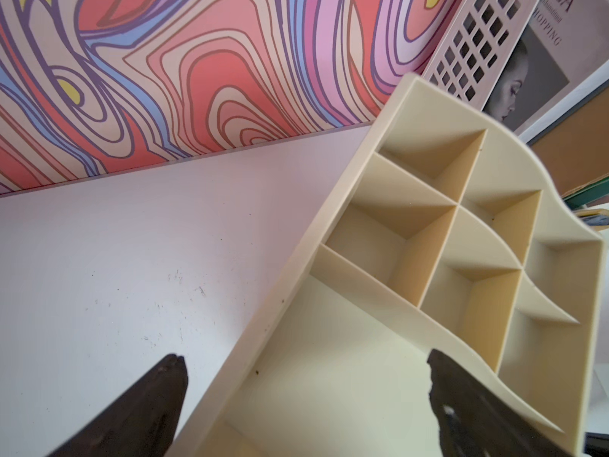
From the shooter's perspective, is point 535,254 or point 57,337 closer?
point 535,254

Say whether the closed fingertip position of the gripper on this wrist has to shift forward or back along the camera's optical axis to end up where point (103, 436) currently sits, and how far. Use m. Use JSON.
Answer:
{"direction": "back", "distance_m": 0.035}

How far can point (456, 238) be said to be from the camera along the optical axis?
0.450ft

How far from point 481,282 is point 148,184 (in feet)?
1.477

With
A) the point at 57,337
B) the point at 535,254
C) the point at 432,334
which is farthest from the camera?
the point at 57,337

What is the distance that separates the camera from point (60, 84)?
0.968ft

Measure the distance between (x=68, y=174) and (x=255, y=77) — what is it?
33.1cm

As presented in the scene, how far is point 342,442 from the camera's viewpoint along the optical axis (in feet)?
0.425

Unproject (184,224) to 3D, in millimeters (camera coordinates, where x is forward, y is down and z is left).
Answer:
(395, -7, 185)

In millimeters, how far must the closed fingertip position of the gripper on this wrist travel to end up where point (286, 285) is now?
30

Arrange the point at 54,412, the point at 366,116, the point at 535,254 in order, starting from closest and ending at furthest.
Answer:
the point at 535,254 < the point at 54,412 < the point at 366,116

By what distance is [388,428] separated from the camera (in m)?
0.135

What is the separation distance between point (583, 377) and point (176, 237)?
0.426 meters

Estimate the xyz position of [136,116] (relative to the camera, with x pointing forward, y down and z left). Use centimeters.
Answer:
(35.8, -14.8, 23.7)

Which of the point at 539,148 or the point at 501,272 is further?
the point at 539,148

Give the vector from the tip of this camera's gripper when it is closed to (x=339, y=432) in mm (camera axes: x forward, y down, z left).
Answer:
(35, 47, -18)

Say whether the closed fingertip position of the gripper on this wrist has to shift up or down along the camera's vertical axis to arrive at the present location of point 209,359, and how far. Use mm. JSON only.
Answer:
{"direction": "down", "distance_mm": 112}

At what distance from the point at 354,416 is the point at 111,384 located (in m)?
0.337

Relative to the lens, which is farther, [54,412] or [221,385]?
[54,412]

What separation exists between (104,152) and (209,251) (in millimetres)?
217

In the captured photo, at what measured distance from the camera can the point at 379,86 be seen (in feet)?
1.487

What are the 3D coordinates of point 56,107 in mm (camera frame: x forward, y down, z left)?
(316, -141, 310)

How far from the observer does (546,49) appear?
0.249 metres

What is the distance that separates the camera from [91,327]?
338 millimetres

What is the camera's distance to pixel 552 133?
29.5 centimetres

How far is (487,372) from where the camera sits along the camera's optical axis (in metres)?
0.111

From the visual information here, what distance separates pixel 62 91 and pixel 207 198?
0.668 ft
